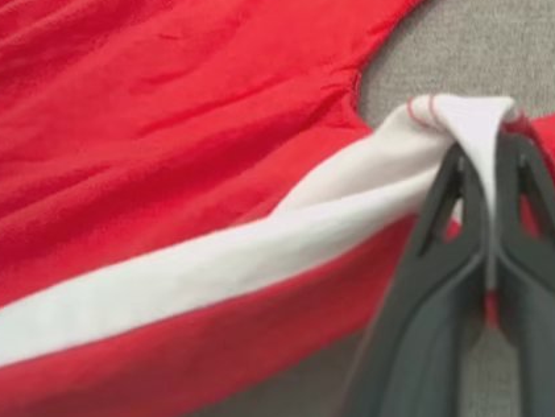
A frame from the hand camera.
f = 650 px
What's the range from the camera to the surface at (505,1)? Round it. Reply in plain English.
From the lens, the surface at (505,1) is about 21 cm away.
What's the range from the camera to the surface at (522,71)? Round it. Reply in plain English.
From the lens, the surface at (522,71) is about 20 cm away.
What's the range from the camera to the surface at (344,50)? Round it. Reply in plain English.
From the lens, the surface at (344,50) is about 23 cm away.
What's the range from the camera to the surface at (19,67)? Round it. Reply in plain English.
From the lens, the surface at (19,67) is about 31 cm away.
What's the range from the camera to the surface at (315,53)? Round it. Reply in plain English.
From the lens, the surface at (315,53) is about 24 cm away.
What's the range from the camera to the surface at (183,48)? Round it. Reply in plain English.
From the lens, the surface at (183,48) is about 27 cm away.
